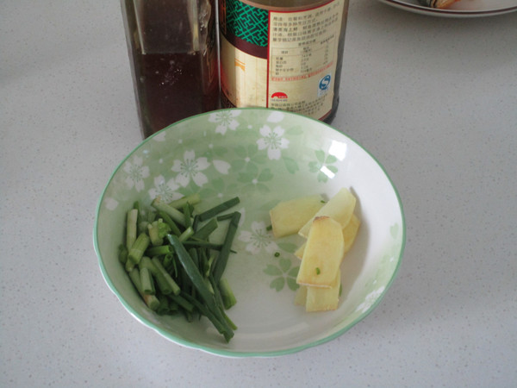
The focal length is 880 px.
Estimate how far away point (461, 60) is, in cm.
61.2
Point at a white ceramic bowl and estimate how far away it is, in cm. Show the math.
Location: (259, 185)
Edges: (109, 180), (399, 260)
Apparent size = √((399 − 109)² + (260 − 180)²) = 301 px
Actual size ≈ 16.6 cm
Distance = focal length × actual size / apparent size = 880 × 16.6 / 301 = 48.5 cm
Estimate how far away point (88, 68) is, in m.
0.60
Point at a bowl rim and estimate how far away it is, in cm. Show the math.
Location: (222, 350)
Edges: (98, 257), (403, 252)
Apparent size = √((403 − 98)² + (257 − 252)²) = 305 px
Actual size ≈ 14.2 cm
Distance = focal length × actual size / apparent size = 880 × 14.2 / 305 = 41.0 cm
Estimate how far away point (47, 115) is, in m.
0.56
